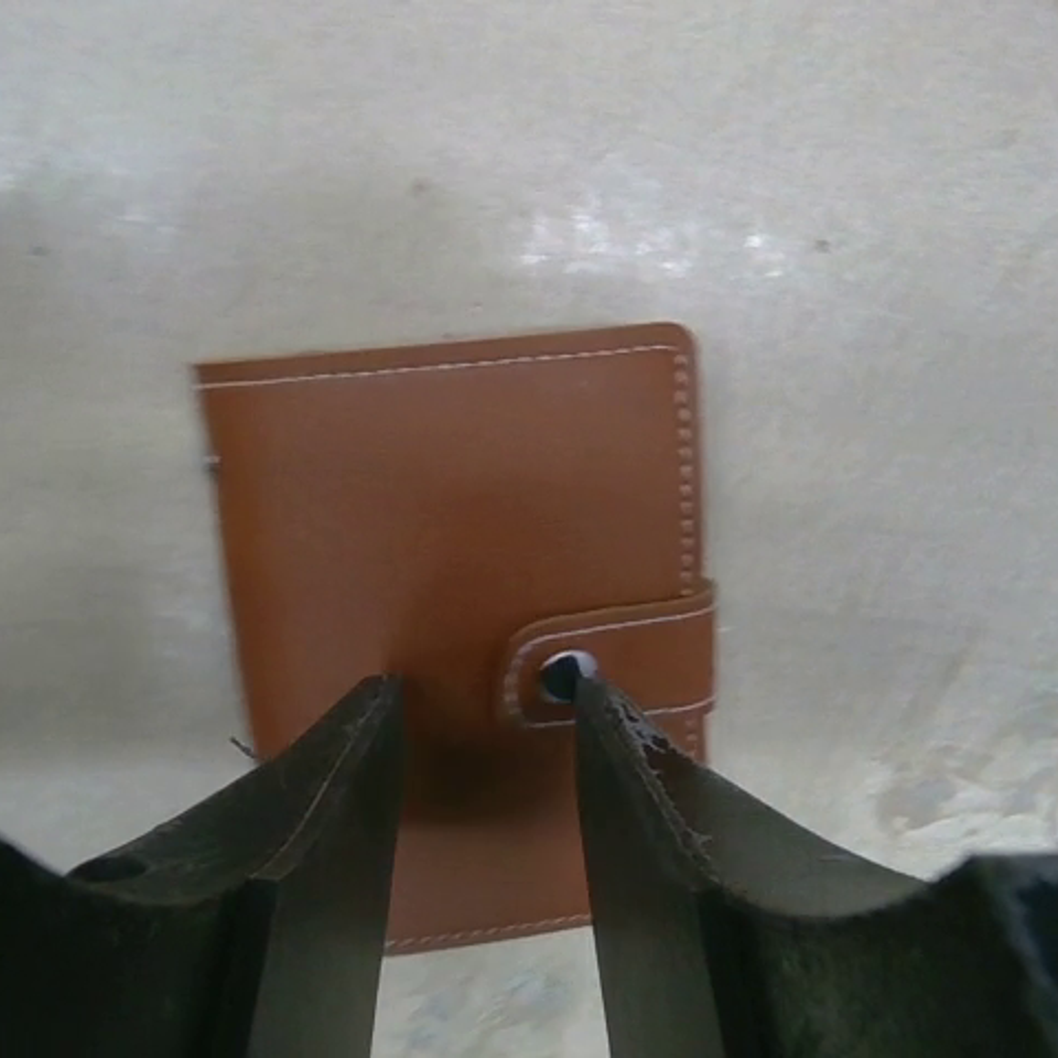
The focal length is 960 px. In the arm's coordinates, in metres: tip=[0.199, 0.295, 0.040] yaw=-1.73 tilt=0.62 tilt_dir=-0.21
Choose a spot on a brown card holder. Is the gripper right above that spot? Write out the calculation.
Brown card holder: pixel (459, 508)
Going straight down, the gripper lands at: (484, 659)
Gap right in the image: about -0.005 m
Gap up in the image: about 0.029 m
Image right, in the arm's axes = (cos(yaw), sin(yaw)) = (cos(-1.73), sin(-1.73)) = (-0.159, -0.987)
Image up, in the arm's axes = (-sin(yaw), cos(yaw)) = (0.987, -0.159)
Move = gap right * image right + gap up * image up = -0.005 * (-0.159, -0.987) + 0.029 * (0.987, -0.159) = (0.029, 0.000) m
Goal = tip + move = (0.199, 0.295) + (0.029, 0.000) = (0.228, 0.295) m
Length of the move = sqrt(0.029^2 + 0.000^2) = 0.029 m
Lined up (within 0.02 m)? 0.029 >= 0.02, so no
